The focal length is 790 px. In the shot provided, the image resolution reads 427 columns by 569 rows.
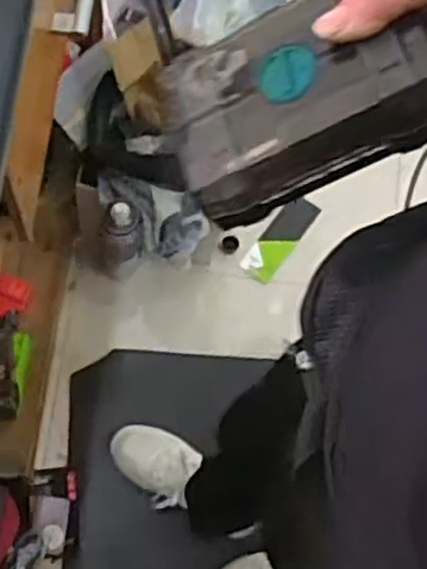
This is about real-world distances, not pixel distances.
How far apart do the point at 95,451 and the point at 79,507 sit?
105 millimetres

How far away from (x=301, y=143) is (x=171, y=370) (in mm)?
1059

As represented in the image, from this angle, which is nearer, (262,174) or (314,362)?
(262,174)

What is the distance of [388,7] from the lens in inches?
16.32

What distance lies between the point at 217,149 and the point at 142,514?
108.4 cm

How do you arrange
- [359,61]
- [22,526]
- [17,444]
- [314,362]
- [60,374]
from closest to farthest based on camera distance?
[359,61]
[314,362]
[22,526]
[17,444]
[60,374]

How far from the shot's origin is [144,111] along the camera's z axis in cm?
135.8

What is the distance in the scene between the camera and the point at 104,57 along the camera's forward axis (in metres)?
1.358

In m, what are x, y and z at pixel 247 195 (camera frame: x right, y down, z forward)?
(0.018, -0.047, 0.440)

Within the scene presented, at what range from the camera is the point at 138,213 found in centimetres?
133.6

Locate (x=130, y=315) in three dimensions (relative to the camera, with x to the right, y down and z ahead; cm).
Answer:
(-15.6, 5.9, 144.9)

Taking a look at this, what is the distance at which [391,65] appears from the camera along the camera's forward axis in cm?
41.5

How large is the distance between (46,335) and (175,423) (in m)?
0.292

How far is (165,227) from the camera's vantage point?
4.194 feet

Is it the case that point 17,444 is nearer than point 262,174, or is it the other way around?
point 262,174

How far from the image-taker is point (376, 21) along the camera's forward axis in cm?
41.7

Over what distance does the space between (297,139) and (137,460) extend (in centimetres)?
97.3

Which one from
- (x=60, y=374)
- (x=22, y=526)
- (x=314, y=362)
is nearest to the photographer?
(x=314, y=362)

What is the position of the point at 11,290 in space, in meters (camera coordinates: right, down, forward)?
(-0.344, 0.010, 1.311)

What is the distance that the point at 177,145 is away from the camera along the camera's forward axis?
1.272 meters

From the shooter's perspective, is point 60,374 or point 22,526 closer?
point 22,526

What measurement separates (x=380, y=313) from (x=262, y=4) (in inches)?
49.48

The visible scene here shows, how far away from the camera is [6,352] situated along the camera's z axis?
3.973 ft
